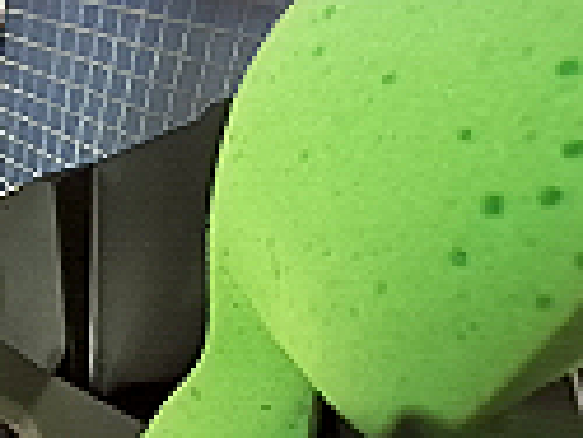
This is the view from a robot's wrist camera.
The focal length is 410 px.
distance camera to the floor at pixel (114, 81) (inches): 28.4
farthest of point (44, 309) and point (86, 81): point (86, 81)
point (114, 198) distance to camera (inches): 17.3
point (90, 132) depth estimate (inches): 30.0
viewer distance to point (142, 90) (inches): 27.4
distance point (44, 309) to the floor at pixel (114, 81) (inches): 18.0
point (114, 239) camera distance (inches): 17.0
